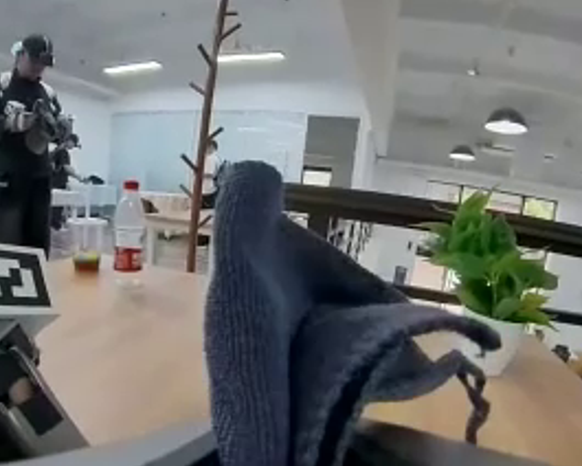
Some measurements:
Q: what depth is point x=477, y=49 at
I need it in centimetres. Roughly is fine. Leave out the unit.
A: 394
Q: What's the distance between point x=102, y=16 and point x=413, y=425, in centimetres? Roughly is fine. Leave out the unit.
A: 568
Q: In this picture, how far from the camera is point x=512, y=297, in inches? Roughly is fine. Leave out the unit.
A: 17
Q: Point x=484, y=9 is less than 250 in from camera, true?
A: yes
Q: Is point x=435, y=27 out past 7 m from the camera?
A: no
